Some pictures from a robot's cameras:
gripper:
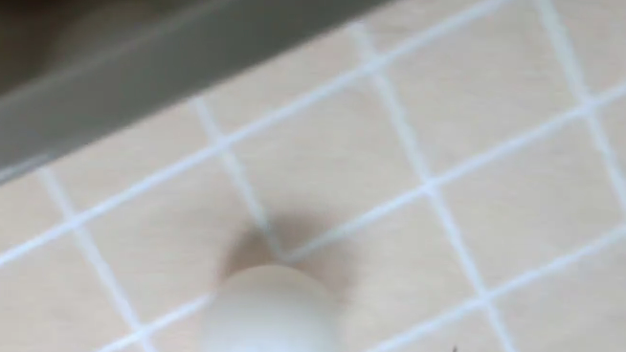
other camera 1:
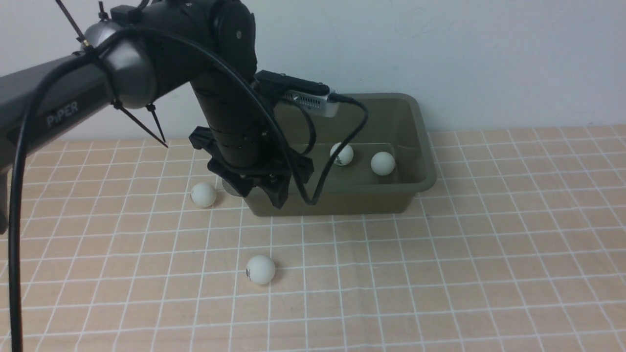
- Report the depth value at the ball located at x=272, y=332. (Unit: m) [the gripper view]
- About 0.217m.
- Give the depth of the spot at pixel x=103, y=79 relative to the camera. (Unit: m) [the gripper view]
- About 0.148m.
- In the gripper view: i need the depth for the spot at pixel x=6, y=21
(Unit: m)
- About 0.214m.
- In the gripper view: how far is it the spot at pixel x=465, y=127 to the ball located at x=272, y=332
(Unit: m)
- About 0.081m.
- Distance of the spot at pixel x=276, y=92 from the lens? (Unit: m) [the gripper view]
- About 0.240m.
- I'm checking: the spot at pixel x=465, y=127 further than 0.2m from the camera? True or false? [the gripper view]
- True.
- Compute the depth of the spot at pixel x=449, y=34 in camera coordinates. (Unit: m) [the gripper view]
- About 0.241m.
